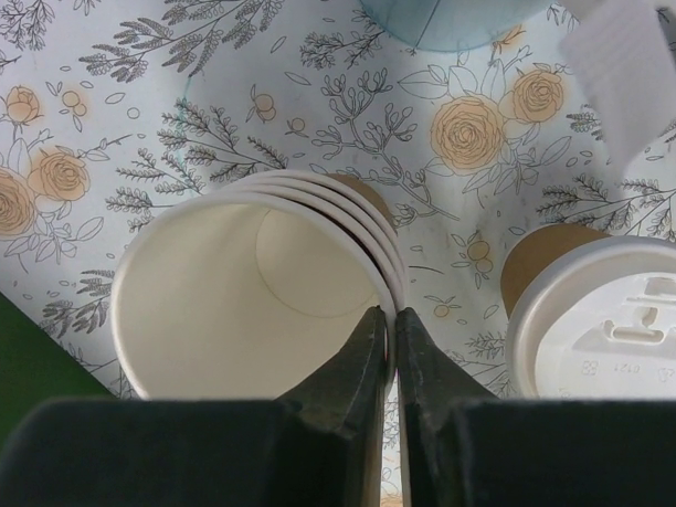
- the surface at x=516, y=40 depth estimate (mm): 233
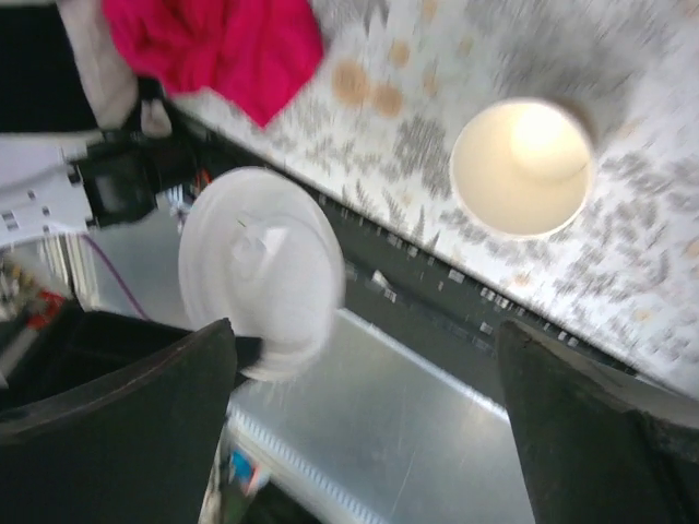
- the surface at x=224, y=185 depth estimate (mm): 210
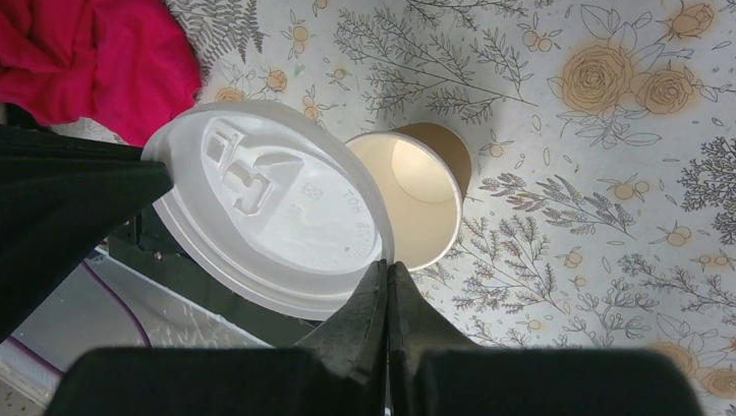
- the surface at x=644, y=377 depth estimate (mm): 31
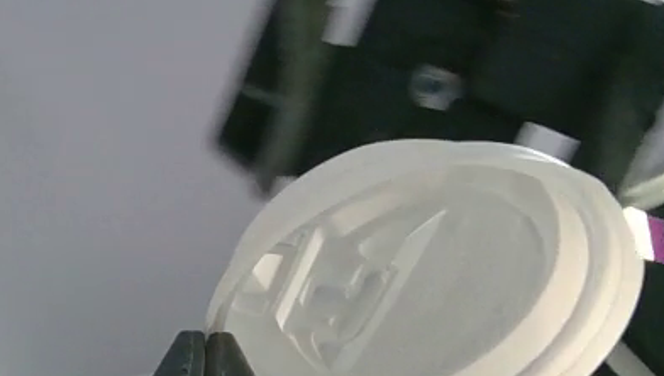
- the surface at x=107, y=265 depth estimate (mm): 818
